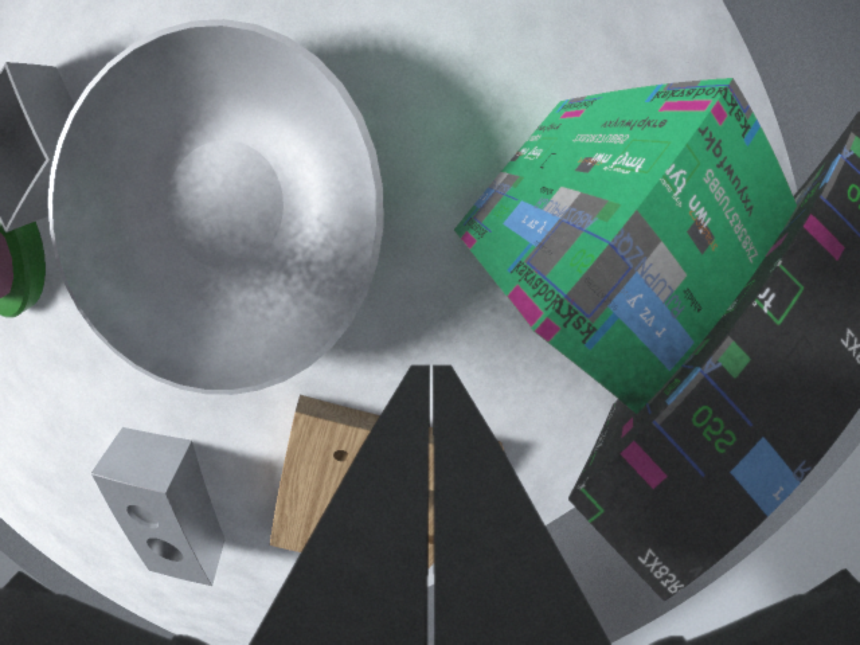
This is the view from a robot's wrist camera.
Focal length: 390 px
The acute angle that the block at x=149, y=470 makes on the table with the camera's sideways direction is 82°.
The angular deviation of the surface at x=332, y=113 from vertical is 32°.
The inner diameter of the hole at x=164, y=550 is 1.3 inches.
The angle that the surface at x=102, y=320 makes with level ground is 76°.
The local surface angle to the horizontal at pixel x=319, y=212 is 30°.
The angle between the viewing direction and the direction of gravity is 26°.
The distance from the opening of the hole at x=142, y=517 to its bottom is 0.2 inches.
